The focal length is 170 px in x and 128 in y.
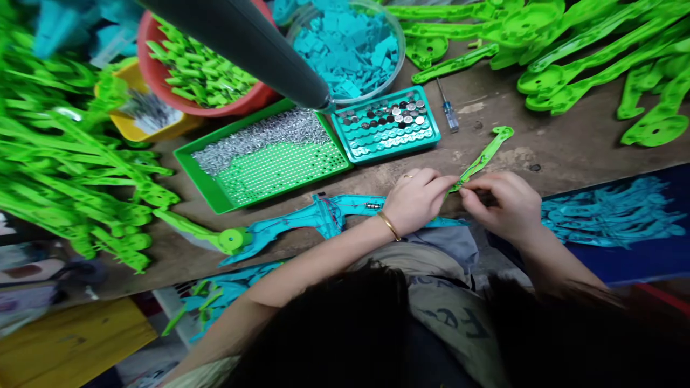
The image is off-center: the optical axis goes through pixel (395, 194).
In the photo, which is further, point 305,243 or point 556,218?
point 556,218

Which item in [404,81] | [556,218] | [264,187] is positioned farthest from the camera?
[556,218]

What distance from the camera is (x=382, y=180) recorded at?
275 millimetres

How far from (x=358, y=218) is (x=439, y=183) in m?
0.166

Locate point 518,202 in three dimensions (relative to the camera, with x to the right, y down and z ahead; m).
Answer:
(0.125, 0.011, 0.174)

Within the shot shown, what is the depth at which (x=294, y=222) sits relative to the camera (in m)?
0.294

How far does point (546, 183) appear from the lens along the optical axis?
25.2 cm

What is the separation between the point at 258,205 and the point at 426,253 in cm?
33.7

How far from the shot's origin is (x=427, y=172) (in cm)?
21.4

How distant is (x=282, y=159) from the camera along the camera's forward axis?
0.914 feet

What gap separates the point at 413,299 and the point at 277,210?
0.937 ft

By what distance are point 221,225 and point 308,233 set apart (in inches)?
7.08

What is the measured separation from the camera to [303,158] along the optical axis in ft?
0.900

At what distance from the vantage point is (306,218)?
291mm

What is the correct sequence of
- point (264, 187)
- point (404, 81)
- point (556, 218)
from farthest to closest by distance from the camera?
point (556, 218) → point (264, 187) → point (404, 81)

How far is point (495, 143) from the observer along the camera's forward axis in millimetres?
239

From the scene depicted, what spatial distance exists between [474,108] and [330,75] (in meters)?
0.199

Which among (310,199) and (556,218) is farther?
(556,218)

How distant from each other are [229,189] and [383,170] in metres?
0.277

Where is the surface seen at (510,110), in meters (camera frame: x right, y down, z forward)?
(0.163, -0.156, 0.241)

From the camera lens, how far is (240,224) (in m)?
0.324

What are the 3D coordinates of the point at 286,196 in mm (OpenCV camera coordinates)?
(-190, 4, 299)
